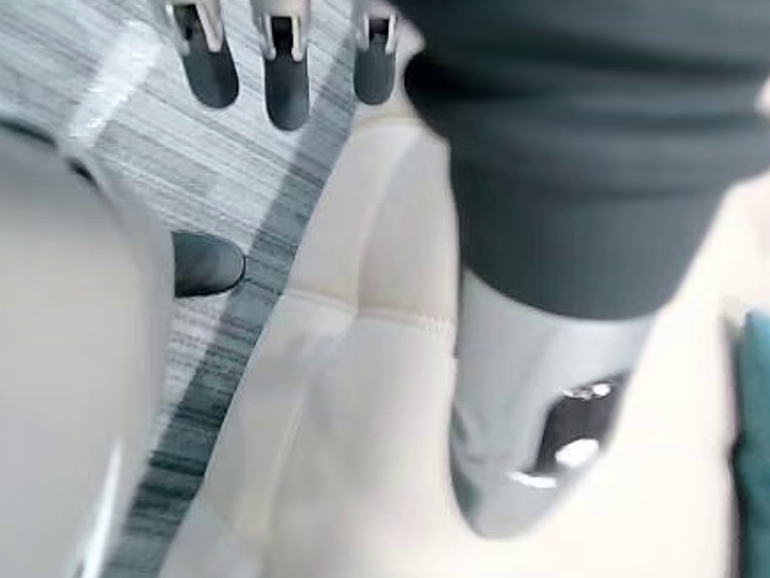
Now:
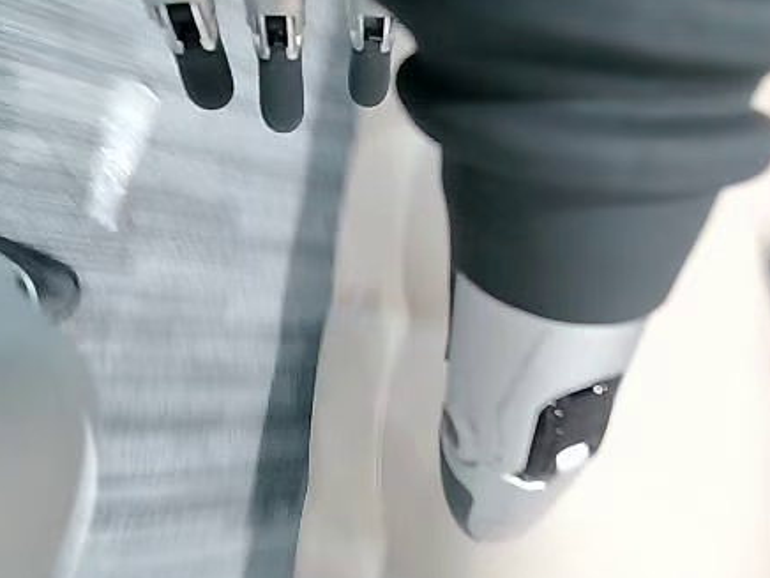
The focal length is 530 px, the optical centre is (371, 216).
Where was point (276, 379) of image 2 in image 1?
[205, 365]
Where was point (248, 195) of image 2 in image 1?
[225, 170]
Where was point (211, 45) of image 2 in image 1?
on the gripper
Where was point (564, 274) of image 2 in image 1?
on the gripper
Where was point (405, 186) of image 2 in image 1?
[383, 183]
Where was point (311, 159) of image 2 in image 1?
[297, 154]
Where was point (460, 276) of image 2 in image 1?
on the gripper
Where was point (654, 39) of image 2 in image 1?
on the gripper
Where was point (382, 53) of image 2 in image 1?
on the gripper
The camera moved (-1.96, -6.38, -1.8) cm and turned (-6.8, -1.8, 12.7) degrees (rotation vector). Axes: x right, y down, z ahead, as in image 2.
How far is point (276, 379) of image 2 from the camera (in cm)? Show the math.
Same point in image 1: (205, 365)
Lens distortion: small
With the camera's turn undone = (205, 365) rotated by (6.8, 1.8, -12.7) degrees = (256, 328)
Disparity in y = 328 − 379 = -51 px
Pixels from centre = 328 − 216 = 112 px
Depth = (focal length × move down − pixels from centre × move ahead) / disparity = (530 × (-6.38) − 112 × (-1.8)) / (-51) = (-3381.4 − (-201.6)) / (-51) = -3179.8 / (-51) = 62.3 cm
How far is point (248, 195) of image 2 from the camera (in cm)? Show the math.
Same point in image 1: (225, 170)
Lens distortion: small
With the camera's turn undone = (225, 170) rotated by (6.8, 1.8, -12.7) degrees = (227, 139)
Disparity in y = 139 − 195 = -56 px
Pixels from centre = 139 − 216 = -77 px
Depth = (focal length × move down − pixels from centre × move ahead) / disparity = (530 × (-6.38) − (-77) × (-1.8)) / (-56) = (-3381.4 − 138.6) / (-56) = -3520 / (-56) = 62.9 cm
